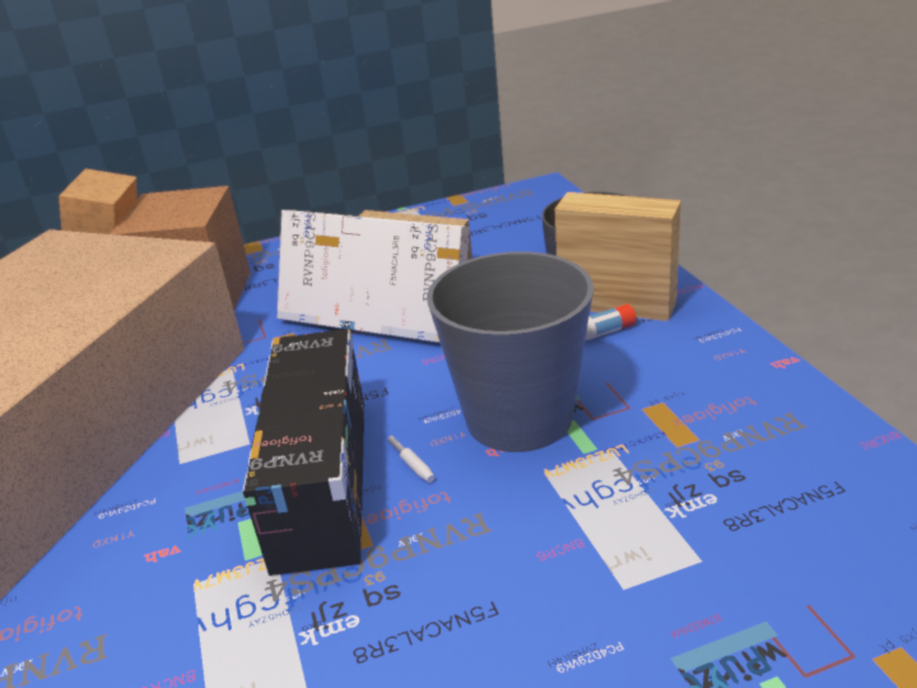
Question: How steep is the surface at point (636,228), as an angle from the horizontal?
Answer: 90 degrees

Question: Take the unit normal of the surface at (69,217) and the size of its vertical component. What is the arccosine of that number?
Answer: 90 degrees

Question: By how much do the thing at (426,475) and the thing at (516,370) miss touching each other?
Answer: 3.5 centimeters

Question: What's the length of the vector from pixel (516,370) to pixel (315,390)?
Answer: 10.6 centimeters

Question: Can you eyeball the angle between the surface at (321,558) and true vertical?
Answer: 0 degrees

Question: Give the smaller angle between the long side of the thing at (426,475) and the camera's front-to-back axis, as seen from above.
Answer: 30 degrees

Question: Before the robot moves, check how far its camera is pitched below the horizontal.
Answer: 33 degrees

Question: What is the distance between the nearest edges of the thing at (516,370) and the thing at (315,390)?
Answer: 5.2 centimeters

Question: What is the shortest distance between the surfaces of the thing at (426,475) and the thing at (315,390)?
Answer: 1.4 centimeters

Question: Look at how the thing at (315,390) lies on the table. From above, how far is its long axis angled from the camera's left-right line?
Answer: 86 degrees

